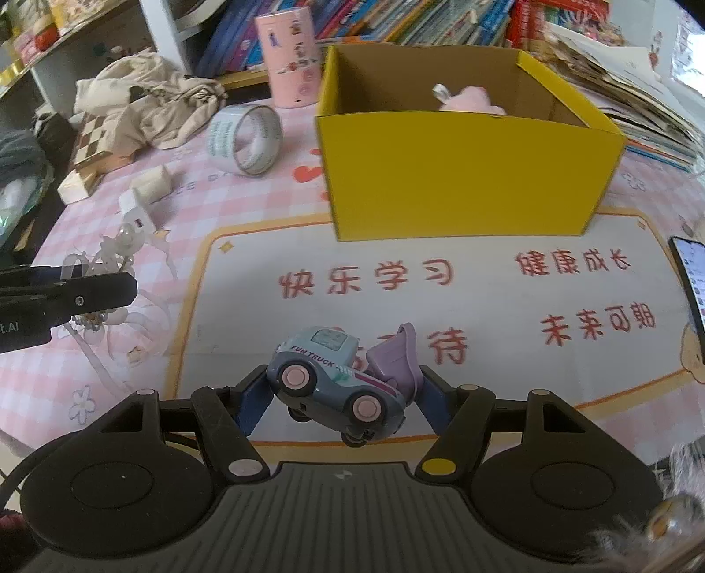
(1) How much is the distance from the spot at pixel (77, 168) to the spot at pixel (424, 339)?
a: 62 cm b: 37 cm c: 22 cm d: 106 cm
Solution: a: 62 cm
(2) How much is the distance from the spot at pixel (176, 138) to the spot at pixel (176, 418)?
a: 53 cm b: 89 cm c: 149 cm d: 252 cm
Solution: a: 53 cm
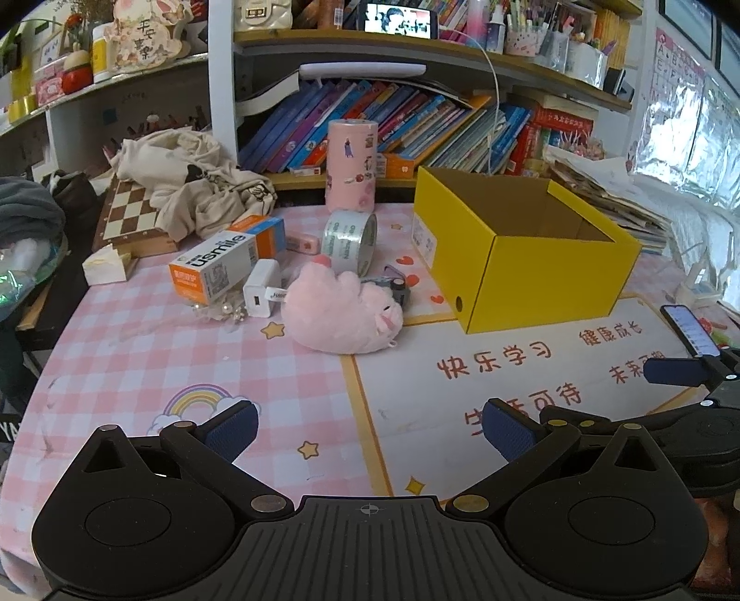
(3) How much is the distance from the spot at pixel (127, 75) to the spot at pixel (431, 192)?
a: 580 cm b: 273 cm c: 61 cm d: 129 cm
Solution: c: 61 cm
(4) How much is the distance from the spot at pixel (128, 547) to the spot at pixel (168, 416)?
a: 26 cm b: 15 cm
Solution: a: 26 cm
